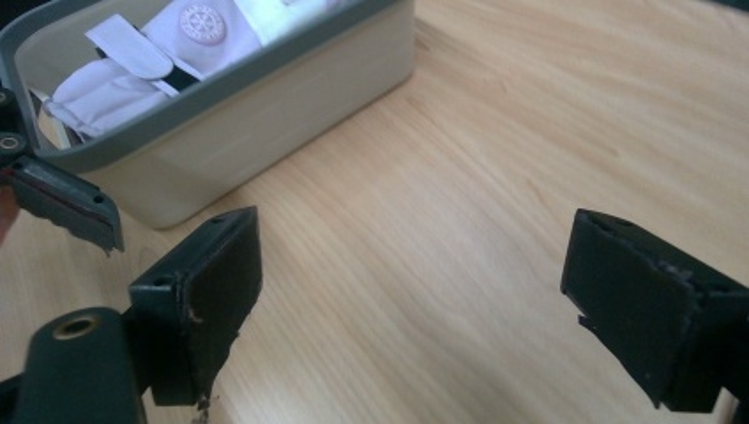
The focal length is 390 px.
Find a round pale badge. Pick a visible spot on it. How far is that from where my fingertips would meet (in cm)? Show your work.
Where the fingertips would meet: pixel (404, 234), depth ≈ 11.2 cm
Round pale badge: pixel (202, 22), depth ≈ 26.8 cm
Forward = object depth - fingertip depth = 26.8 - 11.2 = 15.6 cm
Right of the fingertips ≈ -13.0 cm
Down from the fingertips ≈ -14.0 cm
Distance = sqrt(forward^2 + right^2 + down^2) = sqrt(15.6^2 + (-13.0)^2 + (-14.0)^2) = 24.7 cm
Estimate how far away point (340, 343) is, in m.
0.208
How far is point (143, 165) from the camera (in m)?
0.215
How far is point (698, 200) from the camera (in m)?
0.225
